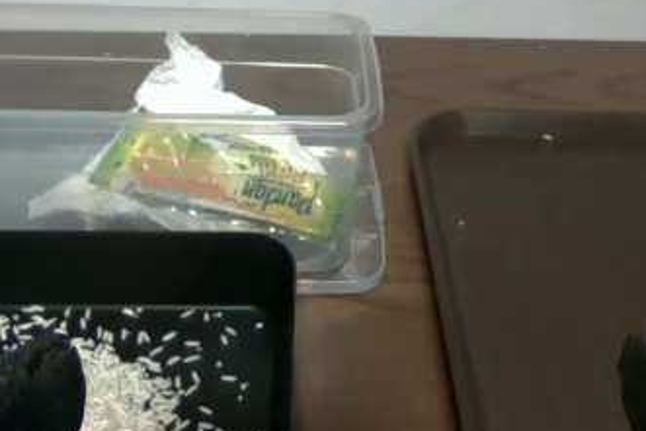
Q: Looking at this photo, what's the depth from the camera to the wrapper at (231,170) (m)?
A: 0.367 m
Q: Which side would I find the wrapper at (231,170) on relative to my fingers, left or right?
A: Left
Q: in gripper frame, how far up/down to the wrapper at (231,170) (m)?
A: Down by 0.105 m
